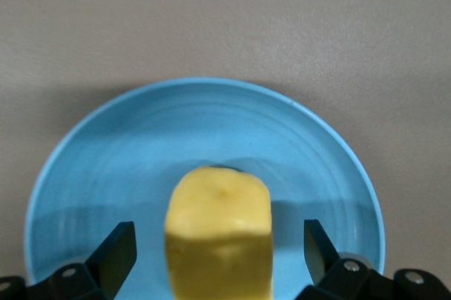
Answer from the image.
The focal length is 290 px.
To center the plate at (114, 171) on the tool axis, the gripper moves 6.1 cm left and 3.2 cm up.
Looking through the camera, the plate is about 16.4 cm away.
